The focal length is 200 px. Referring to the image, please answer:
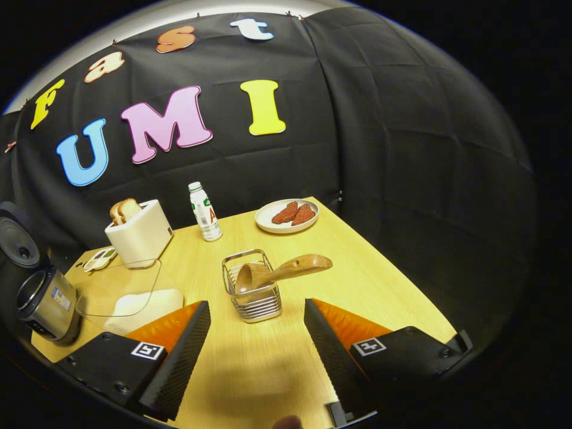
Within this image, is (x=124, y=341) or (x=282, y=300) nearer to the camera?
(x=124, y=341)

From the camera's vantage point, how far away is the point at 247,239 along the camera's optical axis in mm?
533

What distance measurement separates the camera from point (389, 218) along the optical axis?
841 mm

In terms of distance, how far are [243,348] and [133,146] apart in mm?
874

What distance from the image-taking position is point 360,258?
0.395m

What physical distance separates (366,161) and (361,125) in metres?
0.197

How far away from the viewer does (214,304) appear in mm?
312

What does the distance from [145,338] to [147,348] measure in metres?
0.020

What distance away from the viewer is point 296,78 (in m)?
0.706

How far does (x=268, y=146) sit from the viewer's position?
788 mm

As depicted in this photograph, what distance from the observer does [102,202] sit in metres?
0.572

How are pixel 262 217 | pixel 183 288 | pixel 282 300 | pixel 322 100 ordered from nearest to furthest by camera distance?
pixel 282 300 < pixel 183 288 < pixel 262 217 < pixel 322 100

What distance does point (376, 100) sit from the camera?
65.1cm

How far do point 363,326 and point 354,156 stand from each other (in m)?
0.923

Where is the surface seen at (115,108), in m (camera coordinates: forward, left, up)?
(0.450, 0.708, 0.551)

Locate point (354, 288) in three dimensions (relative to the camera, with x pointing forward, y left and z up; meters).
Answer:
(0.318, -0.133, -0.153)

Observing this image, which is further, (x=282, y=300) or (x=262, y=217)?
(x=262, y=217)

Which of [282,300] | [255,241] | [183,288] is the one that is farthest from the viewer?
[255,241]

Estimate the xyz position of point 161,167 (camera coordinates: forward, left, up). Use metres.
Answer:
(0.647, 0.505, 0.230)

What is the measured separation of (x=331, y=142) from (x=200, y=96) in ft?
2.167

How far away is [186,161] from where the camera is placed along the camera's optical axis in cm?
68.1

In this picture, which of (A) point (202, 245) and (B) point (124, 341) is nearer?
(B) point (124, 341)

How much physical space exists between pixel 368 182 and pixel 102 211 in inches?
50.74
